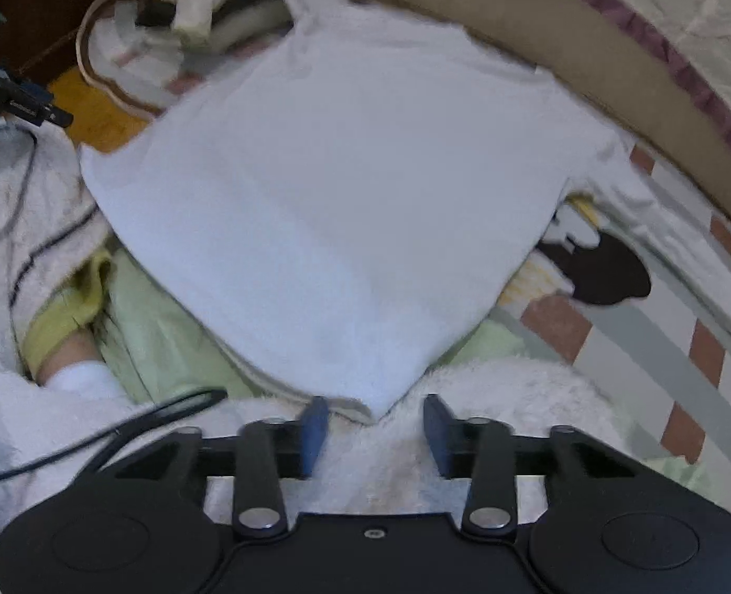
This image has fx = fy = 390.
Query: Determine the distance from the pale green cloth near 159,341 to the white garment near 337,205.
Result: 21.2 centimeters
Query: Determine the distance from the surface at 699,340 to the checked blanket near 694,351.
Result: 2.4 centimeters
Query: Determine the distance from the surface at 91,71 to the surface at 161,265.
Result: 59.4 centimeters
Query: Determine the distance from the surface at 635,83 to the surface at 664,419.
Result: 55.1 centimeters
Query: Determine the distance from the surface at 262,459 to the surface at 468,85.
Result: 57.8 centimeters
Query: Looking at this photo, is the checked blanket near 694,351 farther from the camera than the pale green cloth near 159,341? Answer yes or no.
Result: yes
